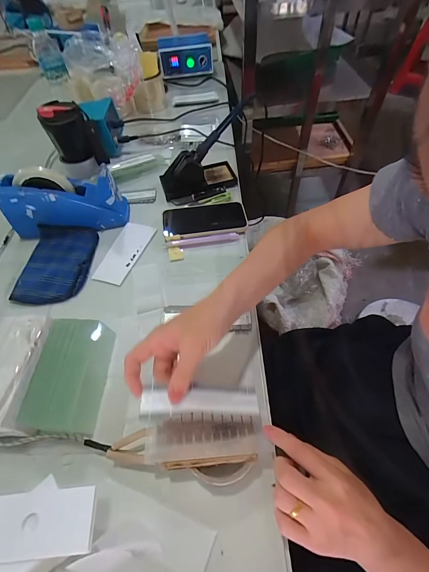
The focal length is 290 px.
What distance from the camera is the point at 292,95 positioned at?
1.173 m

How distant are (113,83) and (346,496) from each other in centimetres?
96.6

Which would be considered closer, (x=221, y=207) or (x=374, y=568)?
(x=374, y=568)

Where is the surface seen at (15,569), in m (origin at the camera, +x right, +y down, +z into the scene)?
(-0.183, 0.261, 0.265)

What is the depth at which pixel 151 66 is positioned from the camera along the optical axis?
80.5 cm

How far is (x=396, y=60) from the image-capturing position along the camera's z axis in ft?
3.340

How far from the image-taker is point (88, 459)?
1.141 ft

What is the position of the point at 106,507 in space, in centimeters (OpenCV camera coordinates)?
(-11.7, 24.0, 31.2)

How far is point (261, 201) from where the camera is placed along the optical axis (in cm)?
142.1

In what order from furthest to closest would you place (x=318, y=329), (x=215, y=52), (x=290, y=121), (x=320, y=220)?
(x=290, y=121), (x=215, y=52), (x=318, y=329), (x=320, y=220)

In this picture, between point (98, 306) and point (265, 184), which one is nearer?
point (98, 306)

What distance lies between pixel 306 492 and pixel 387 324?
0.354 metres

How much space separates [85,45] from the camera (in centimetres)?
70.6

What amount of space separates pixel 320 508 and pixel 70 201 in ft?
1.899

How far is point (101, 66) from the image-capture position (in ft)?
2.408

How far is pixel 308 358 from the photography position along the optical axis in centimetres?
54.9

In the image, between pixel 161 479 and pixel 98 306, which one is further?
pixel 98 306

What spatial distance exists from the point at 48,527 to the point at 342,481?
28.6cm

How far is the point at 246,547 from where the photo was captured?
0.956 feet

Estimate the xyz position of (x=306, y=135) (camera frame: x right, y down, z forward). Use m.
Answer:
(0.397, -0.650, 1.258)

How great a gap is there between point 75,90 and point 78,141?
28.5 cm

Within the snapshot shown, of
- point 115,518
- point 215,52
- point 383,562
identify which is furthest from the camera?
point 215,52

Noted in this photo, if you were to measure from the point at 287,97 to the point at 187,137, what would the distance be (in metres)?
0.662
